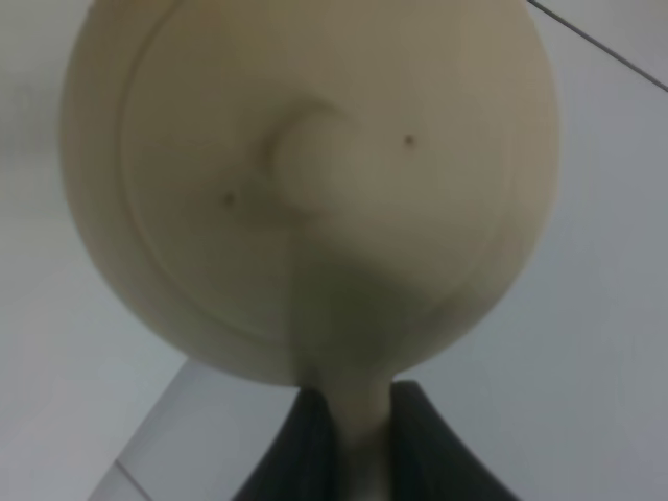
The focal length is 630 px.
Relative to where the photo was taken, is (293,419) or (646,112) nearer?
(293,419)

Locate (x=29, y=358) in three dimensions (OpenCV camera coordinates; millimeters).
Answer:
(-135, 47, 285)

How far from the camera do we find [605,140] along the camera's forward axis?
1.090ft

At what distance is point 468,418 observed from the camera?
15.29 inches

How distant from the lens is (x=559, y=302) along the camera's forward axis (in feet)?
1.177

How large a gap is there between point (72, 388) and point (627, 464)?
31.1 cm

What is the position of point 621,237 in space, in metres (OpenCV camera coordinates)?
(0.155, -0.009, 0.340)

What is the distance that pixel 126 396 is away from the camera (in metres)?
0.415

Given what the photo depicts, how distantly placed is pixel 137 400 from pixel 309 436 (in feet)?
1.225

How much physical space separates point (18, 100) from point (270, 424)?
12.20 inches

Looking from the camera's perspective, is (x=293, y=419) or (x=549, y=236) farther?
(x=549, y=236)

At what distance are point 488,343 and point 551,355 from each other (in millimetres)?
35

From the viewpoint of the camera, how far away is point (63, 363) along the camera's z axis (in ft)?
1.029

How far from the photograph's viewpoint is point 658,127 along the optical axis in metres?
0.323

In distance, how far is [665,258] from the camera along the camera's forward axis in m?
0.337

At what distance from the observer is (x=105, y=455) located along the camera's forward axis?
1.513ft

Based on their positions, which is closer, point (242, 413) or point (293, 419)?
point (293, 419)
